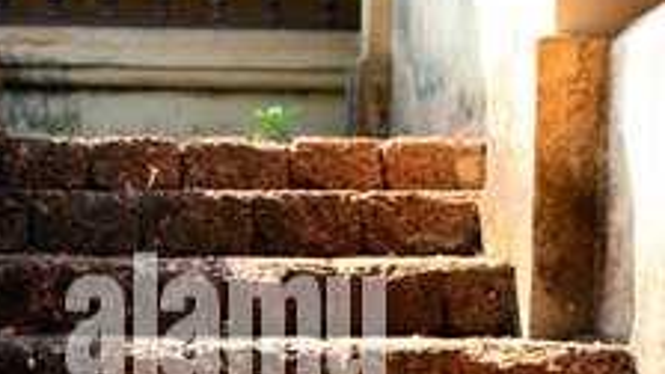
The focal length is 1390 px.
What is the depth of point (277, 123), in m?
6.977
